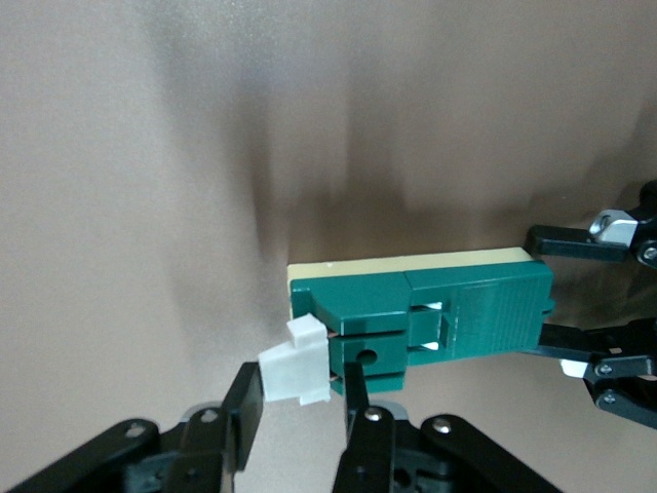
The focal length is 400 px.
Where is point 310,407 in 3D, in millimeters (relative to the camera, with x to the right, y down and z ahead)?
(-12, 90, 224)

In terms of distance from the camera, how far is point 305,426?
9.07 inches

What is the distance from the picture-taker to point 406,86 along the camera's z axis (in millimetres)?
161

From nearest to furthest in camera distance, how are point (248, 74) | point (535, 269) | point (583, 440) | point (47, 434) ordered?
1. point (248, 74)
2. point (535, 269)
3. point (47, 434)
4. point (583, 440)

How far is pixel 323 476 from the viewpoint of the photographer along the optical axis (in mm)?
249

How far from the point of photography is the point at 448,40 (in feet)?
0.512

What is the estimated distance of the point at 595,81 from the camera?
0.556ft

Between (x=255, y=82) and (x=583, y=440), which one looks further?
(x=583, y=440)

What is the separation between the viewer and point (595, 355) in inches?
7.72

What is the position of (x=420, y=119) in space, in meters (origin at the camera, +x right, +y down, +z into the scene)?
(0.038, -0.054, 0.167)

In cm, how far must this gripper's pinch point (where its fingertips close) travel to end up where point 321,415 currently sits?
7.4

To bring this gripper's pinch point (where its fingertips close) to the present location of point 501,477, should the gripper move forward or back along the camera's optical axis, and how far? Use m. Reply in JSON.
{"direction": "back", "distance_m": 0.073}

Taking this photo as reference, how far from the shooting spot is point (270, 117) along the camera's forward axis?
16.0 centimetres

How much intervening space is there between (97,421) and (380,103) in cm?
21.6

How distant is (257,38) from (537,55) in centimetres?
11.4

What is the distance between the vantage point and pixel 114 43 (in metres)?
0.143

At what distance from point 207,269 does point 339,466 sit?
0.116 meters

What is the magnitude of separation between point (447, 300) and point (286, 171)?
88mm

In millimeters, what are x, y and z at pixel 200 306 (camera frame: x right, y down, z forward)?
(-63, 28, 190)

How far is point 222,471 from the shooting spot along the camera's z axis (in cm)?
9.0

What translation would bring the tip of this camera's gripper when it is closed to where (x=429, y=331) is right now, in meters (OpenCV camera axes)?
(0.054, -0.023, 0.011)

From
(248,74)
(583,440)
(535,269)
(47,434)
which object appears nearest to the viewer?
(248,74)

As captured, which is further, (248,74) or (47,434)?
(47,434)

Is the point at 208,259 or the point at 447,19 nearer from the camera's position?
the point at 447,19

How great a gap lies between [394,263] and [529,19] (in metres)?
0.113

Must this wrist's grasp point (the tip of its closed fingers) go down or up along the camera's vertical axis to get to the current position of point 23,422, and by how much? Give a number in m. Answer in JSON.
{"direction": "down", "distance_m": 0.031}

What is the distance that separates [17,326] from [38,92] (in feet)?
0.353
